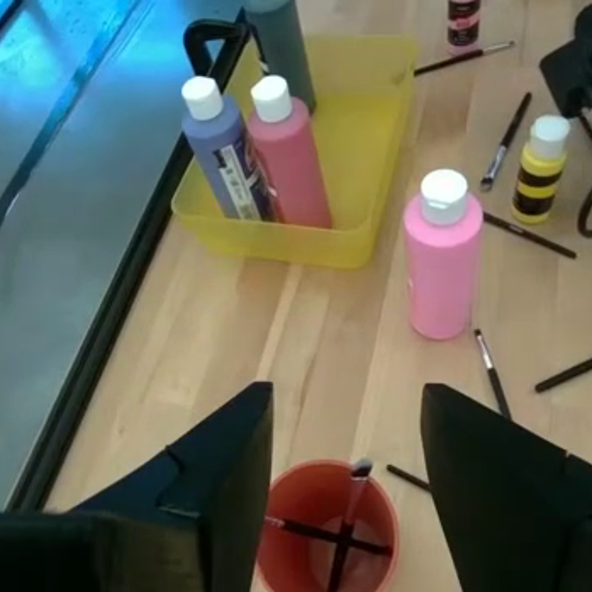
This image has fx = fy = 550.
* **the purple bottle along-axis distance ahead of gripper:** 14.2 inches.
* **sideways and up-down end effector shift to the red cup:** 0.0 inches left and 6.3 inches down.
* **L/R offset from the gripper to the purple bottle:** 3.0 inches left.
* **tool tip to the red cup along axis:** 7.0 inches.
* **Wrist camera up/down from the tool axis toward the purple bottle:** Up.
